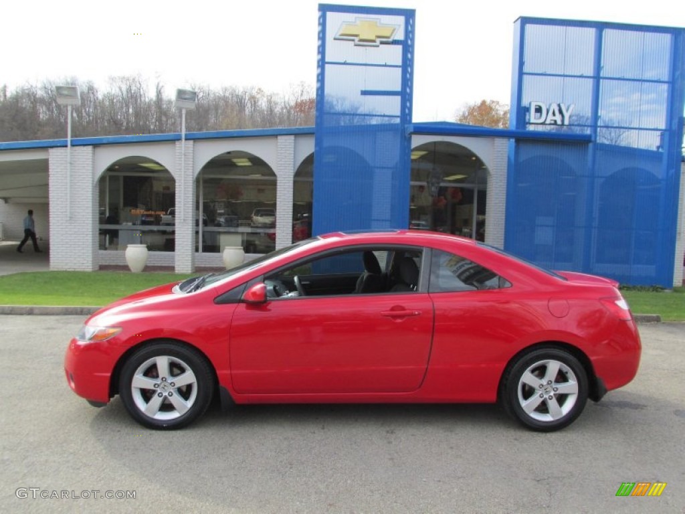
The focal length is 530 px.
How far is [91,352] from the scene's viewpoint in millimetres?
3904

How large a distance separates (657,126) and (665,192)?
156 centimetres

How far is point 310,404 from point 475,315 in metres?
1.64

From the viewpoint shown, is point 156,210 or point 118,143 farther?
point 156,210

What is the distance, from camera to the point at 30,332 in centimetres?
730

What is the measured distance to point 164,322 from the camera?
3.87 metres

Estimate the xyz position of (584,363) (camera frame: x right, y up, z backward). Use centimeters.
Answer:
(191, -84, -415)

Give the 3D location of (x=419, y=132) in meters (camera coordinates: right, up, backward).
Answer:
(1.65, 2.67, -11.24)

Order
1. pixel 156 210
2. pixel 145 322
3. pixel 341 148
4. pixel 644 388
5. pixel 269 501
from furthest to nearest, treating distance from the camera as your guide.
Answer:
pixel 156 210 > pixel 341 148 > pixel 644 388 > pixel 145 322 > pixel 269 501

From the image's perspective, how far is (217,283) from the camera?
4121mm

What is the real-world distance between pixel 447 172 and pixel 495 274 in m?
13.3

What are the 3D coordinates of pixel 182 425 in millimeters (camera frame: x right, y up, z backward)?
(-1209, -1270, -3967)

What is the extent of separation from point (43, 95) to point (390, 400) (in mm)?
57503

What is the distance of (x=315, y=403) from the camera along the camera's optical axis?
4180 mm

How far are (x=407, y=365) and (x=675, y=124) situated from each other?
1182 cm

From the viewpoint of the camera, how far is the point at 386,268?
4859 millimetres

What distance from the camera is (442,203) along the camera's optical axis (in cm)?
1738

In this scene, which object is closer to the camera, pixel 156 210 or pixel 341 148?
pixel 341 148

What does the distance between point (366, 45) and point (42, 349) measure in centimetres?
822

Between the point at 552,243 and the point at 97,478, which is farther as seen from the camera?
the point at 552,243

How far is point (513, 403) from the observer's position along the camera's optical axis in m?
4.07

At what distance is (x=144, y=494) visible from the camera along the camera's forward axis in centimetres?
309

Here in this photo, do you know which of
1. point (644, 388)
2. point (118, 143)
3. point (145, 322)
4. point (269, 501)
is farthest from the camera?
point (118, 143)
